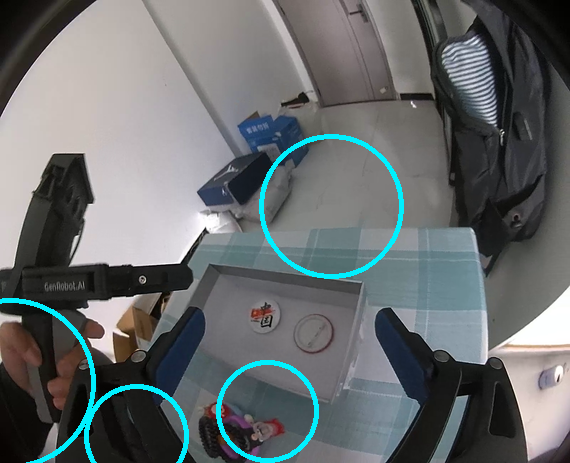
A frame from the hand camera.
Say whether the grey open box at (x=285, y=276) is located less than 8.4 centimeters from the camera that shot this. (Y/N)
N
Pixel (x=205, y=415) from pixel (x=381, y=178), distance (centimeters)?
110.0
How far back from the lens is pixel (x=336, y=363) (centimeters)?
18.7
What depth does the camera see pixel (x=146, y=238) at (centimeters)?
86.2
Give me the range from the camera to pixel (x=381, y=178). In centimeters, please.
98.1
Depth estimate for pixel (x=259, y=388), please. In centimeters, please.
19.8
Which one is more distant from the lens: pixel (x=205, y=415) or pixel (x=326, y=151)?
pixel (x=326, y=151)
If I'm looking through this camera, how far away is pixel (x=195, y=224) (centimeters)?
108.7
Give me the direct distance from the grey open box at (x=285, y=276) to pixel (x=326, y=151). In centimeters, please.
132.3
